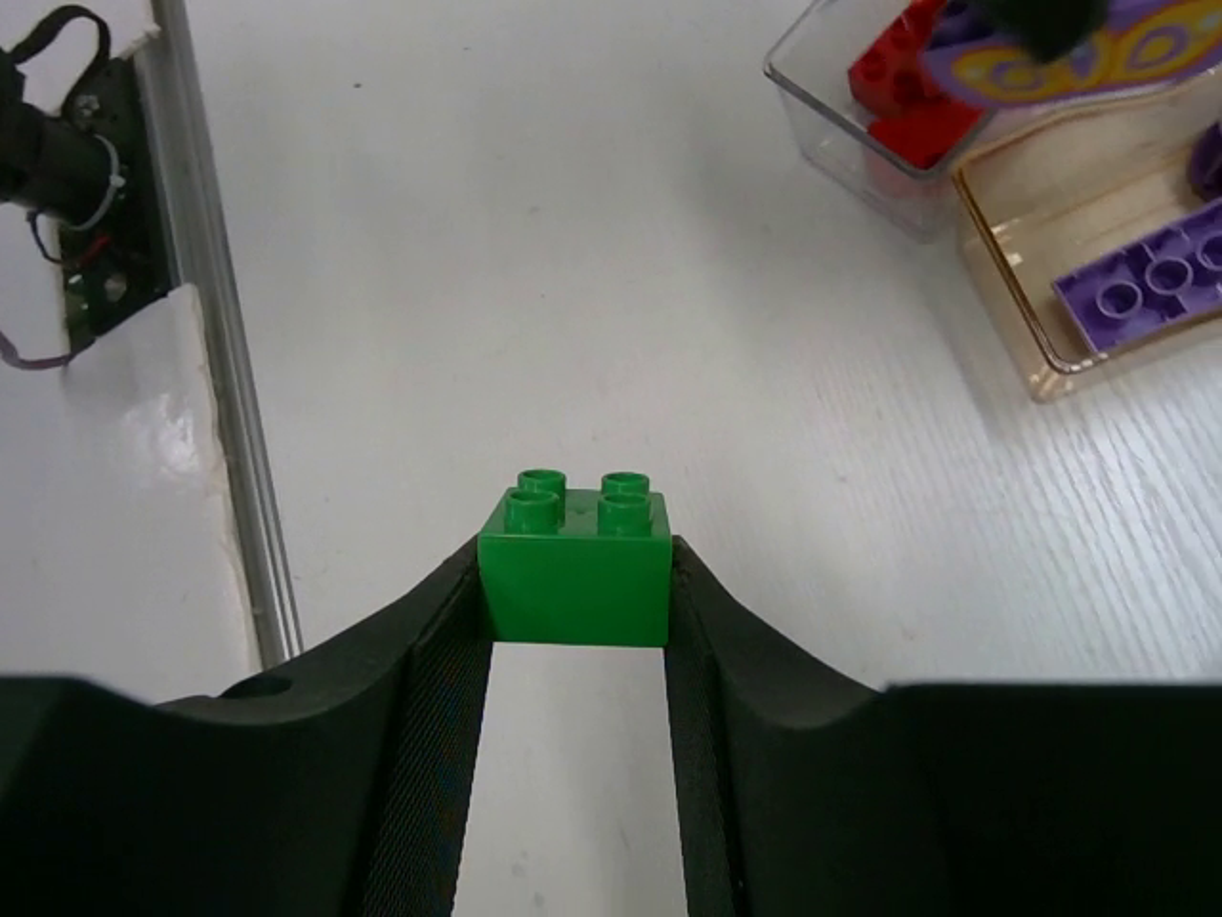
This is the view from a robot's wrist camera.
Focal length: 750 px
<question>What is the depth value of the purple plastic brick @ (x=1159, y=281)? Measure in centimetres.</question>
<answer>Looking through the camera, the purple plastic brick @ (x=1159, y=281) is about 25.6 cm away.</answer>
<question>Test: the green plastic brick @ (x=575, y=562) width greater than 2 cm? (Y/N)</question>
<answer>Y</answer>
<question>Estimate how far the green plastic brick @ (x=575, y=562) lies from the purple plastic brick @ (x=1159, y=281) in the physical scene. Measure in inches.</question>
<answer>Between the purple plastic brick @ (x=1159, y=281) and the green plastic brick @ (x=575, y=562), the distance is 9.8 in.</answer>
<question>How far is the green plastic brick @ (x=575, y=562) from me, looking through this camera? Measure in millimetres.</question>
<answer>From the viewpoint of this photo, the green plastic brick @ (x=575, y=562) is 123 mm away.</answer>
